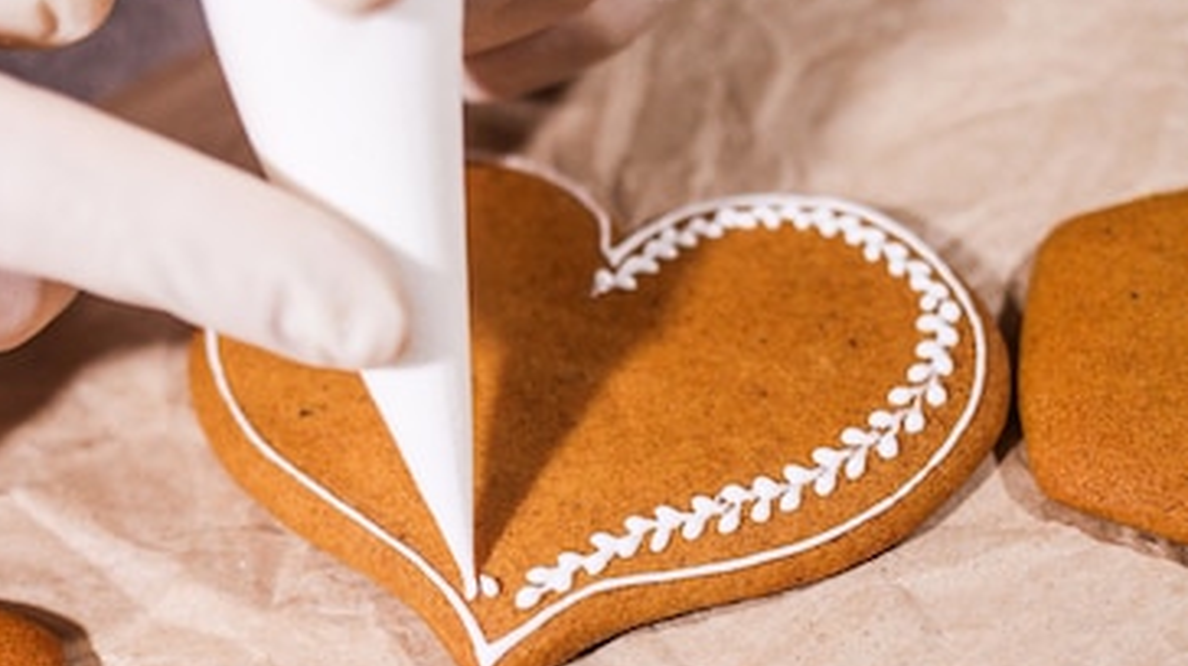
Roughly how long would you say the golden brown cookie at x=644, y=419 is?
Roughly 92 mm
What distance separates the golden brown cookie at x=644, y=419 from the camera?
Roughly 340 mm
